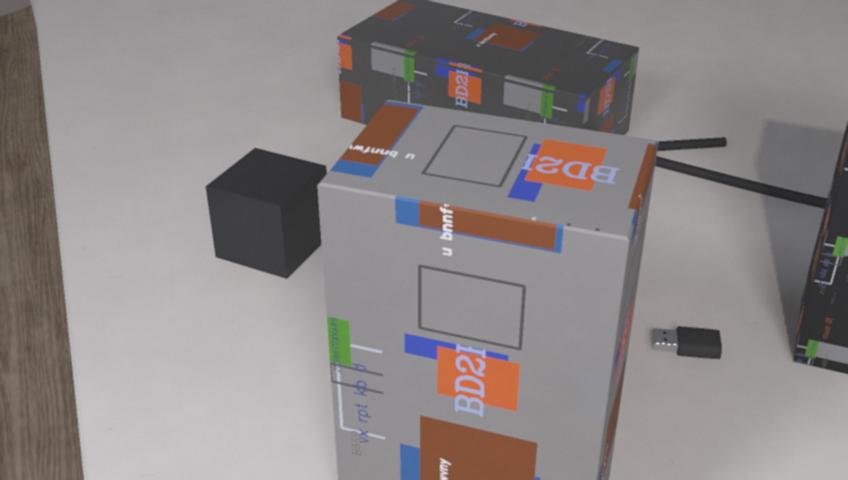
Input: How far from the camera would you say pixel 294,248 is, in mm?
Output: 559mm.
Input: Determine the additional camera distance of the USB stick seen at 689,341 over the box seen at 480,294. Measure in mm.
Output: 177mm.
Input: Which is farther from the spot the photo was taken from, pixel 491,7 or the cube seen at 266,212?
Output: Pixel 491,7.
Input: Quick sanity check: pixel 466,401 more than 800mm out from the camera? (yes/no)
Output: No.
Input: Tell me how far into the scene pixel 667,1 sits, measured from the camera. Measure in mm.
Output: 906mm.
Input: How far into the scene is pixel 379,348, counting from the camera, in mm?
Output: 353mm.
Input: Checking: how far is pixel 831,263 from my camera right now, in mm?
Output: 466mm.
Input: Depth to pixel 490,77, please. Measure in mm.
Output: 635mm.
